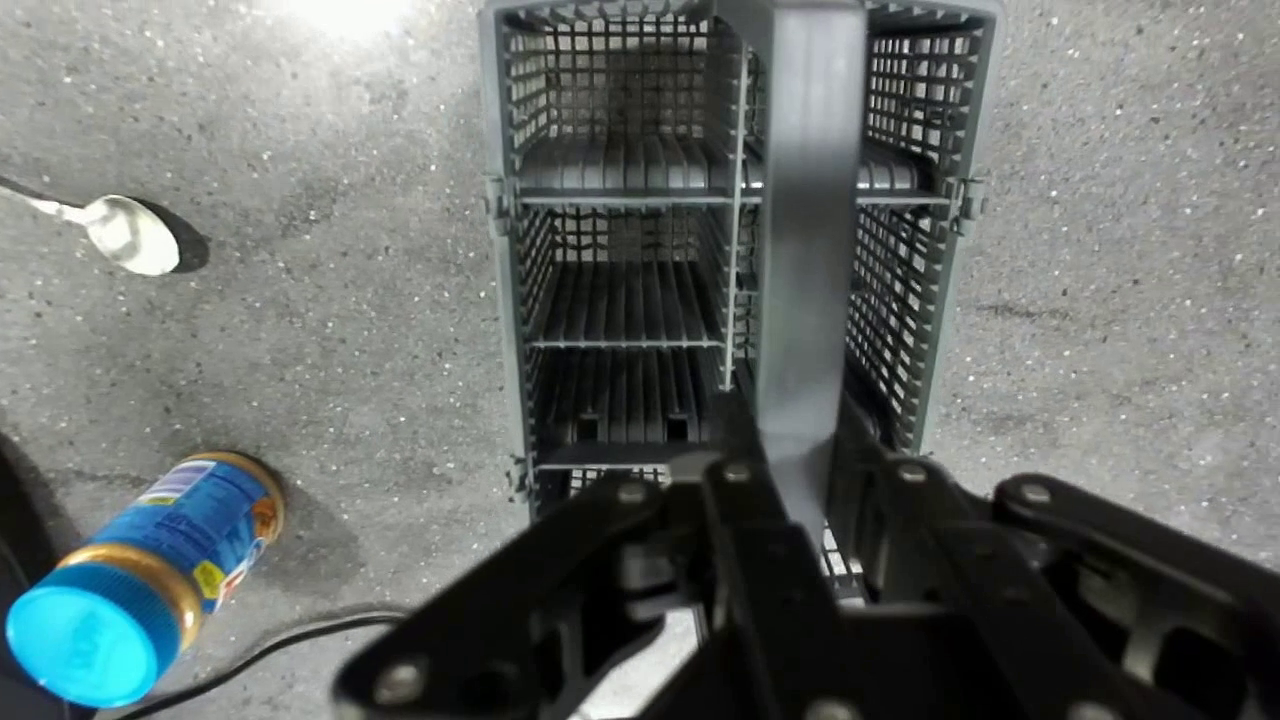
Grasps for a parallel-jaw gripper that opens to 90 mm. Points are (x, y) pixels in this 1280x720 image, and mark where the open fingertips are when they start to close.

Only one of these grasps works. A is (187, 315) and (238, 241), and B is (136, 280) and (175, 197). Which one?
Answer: B

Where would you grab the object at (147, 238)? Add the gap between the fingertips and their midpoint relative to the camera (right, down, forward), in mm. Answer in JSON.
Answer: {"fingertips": [[116, 269], [161, 187]], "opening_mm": 57, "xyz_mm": [-275, -72, 398]}

